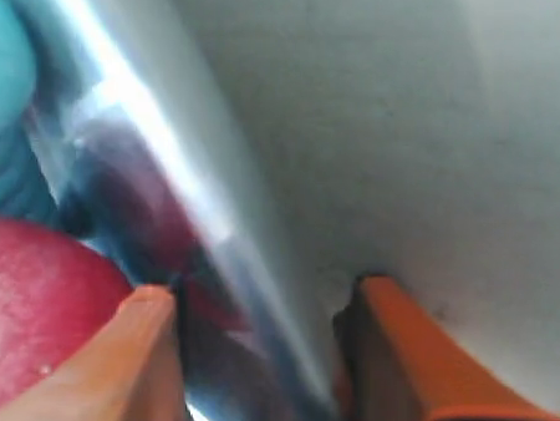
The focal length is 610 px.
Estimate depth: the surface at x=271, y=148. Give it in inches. Roughly 5.3 in from the viewpoint.
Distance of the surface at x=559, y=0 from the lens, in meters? I'd say 0.071 m.
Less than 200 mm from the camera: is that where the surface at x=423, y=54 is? yes
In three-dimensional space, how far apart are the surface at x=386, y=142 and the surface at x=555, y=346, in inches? That's roughly 1.7 in.
